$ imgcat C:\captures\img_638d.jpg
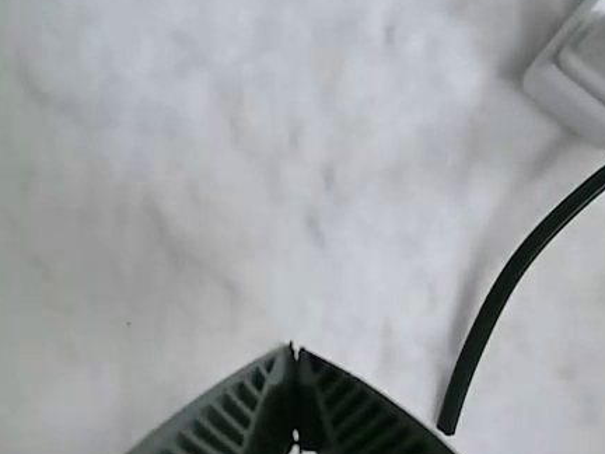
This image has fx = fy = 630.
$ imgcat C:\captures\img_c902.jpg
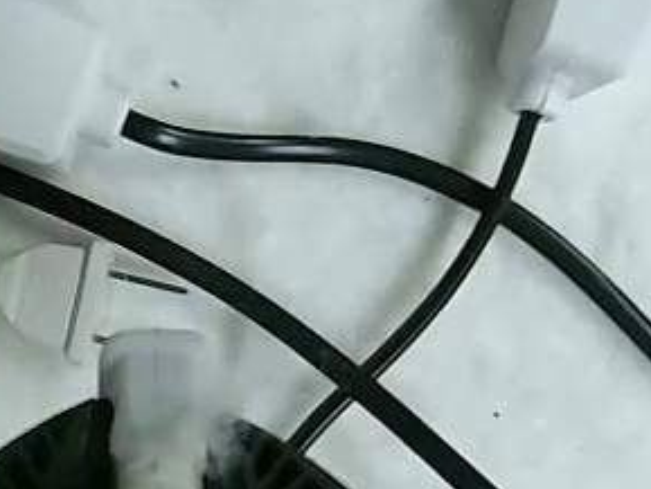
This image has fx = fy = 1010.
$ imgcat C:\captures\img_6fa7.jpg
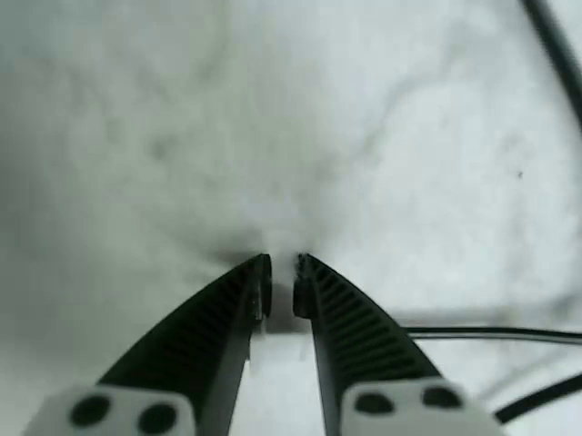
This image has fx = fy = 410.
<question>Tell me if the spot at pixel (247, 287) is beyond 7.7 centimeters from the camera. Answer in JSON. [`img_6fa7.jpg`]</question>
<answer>{"result": true}</answer>
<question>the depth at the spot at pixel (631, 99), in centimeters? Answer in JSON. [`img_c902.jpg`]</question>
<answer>{"result_cm": 21.2}</answer>
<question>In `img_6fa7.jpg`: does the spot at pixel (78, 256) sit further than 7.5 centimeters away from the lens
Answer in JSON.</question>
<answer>{"result": true}</answer>
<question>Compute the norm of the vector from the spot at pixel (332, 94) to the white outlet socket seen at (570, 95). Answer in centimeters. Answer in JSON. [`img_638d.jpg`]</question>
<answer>{"result_cm": 5.8}</answer>
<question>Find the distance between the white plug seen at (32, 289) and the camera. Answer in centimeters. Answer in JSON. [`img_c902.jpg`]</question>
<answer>{"result_cm": 18.2}</answer>
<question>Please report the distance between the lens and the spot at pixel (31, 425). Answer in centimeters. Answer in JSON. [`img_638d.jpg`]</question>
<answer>{"result_cm": 17.5}</answer>
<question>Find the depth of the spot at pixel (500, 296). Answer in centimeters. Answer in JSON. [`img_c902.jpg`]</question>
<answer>{"result_cm": 20.5}</answer>
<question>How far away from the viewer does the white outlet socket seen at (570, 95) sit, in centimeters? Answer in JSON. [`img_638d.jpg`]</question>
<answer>{"result_cm": 14.0}</answer>
